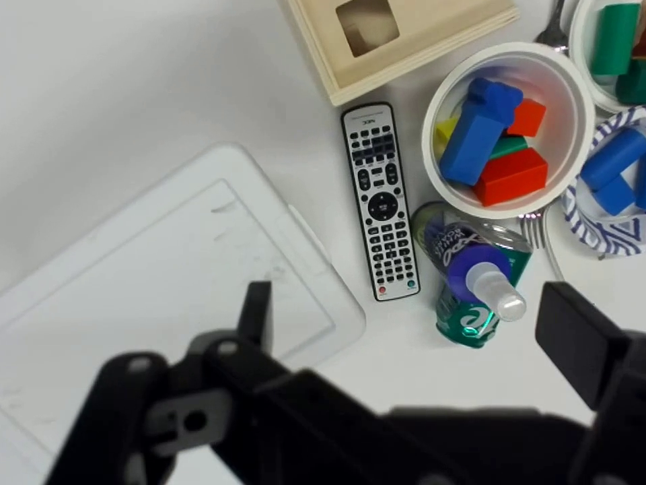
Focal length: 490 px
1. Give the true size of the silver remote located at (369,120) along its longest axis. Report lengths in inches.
8.1 inches
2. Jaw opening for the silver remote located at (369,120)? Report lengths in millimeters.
49 millimeters
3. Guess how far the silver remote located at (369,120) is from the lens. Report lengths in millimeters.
473 millimeters
